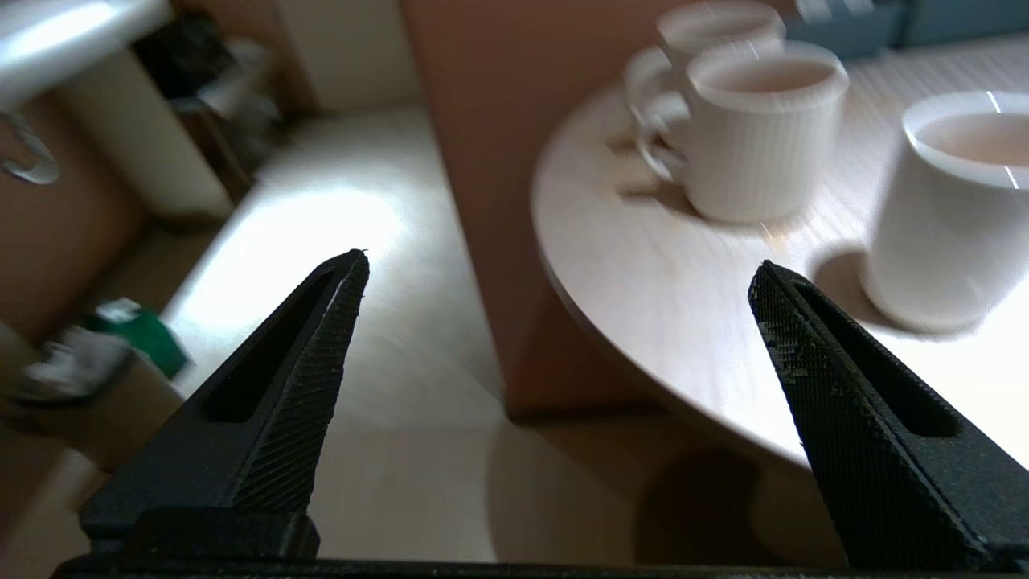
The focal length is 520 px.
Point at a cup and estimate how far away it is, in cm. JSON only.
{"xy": [737, 170], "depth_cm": 35.0}
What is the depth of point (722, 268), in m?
0.355
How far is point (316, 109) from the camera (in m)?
2.726
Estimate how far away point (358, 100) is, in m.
2.696
